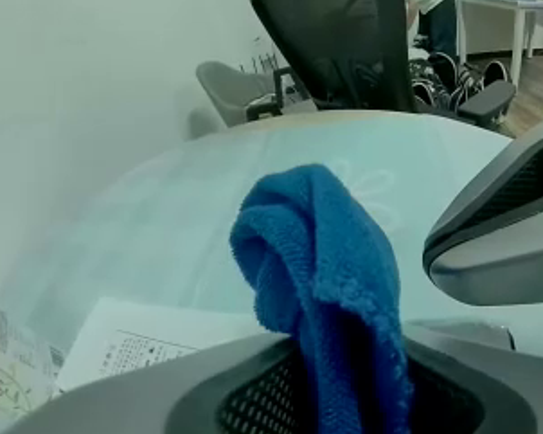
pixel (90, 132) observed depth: 73.1 centimeters.
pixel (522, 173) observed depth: 8.2 centimeters.
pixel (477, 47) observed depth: 185.5 centimeters.
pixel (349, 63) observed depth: 56.3 centimeters.
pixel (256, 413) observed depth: 7.5 centimeters.
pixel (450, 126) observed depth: 32.2 centimeters.
